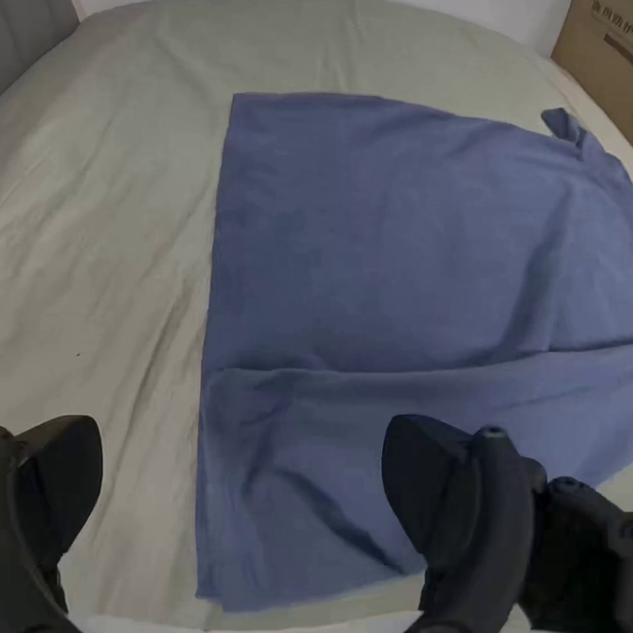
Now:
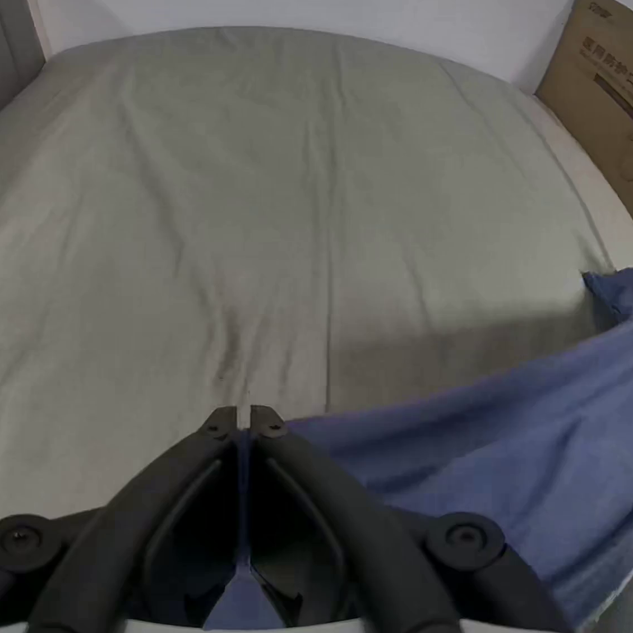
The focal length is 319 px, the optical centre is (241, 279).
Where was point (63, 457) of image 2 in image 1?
[88, 282]
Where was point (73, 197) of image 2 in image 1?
[116, 95]
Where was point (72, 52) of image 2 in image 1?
[104, 13]
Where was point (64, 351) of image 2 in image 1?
[103, 194]
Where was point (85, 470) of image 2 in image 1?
[109, 291]
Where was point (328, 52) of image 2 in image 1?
[346, 5]
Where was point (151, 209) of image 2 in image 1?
[189, 96]
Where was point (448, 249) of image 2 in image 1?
[462, 134]
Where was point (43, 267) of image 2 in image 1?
[87, 141]
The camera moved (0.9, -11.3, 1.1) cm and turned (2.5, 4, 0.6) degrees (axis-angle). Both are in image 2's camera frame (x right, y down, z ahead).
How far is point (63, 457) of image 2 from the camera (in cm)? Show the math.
Same point in image 1: (88, 282)
Lens distortion: too large to triangulate
Estimated depth ≈ 17.9 cm
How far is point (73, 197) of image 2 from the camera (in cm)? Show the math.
Same point in image 1: (116, 95)
Lens distortion: too large to triangulate
Estimated depth ≈ 30.3 cm
